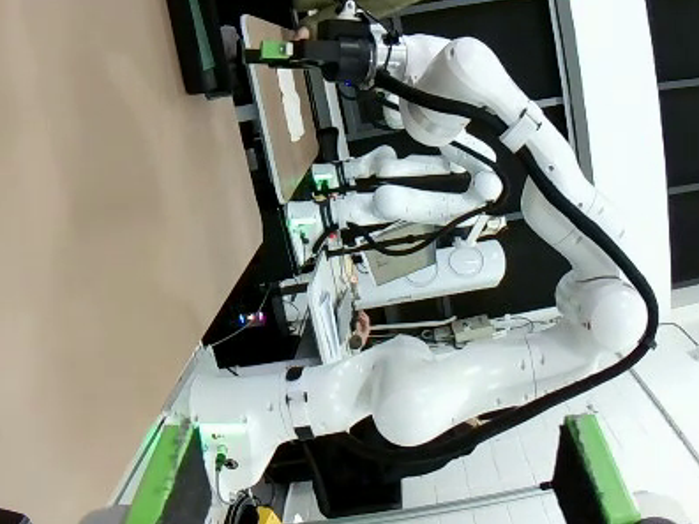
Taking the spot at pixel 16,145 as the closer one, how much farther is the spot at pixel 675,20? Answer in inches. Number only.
151.8
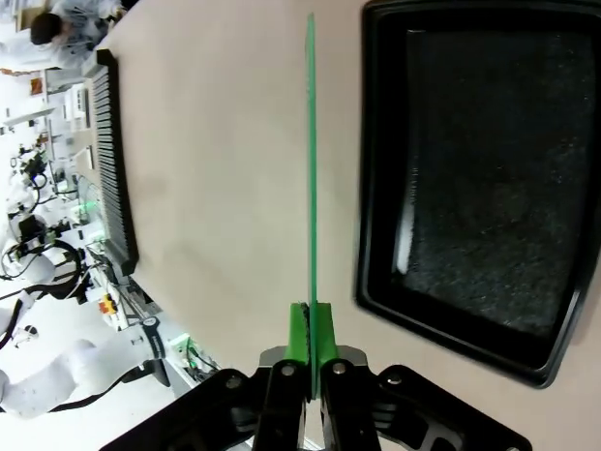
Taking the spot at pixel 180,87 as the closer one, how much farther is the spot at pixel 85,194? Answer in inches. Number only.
67.4
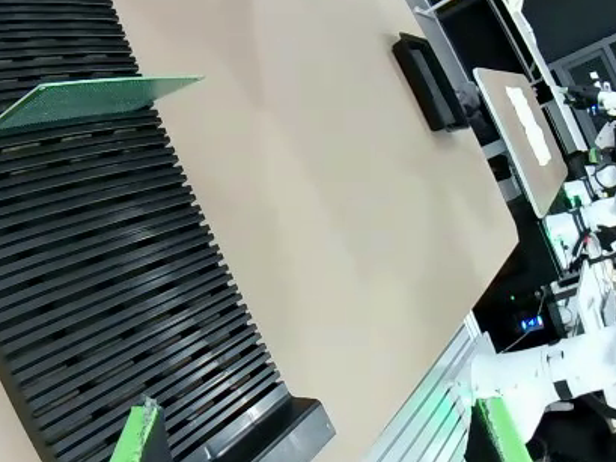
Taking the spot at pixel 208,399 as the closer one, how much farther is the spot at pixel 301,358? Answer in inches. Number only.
4.6
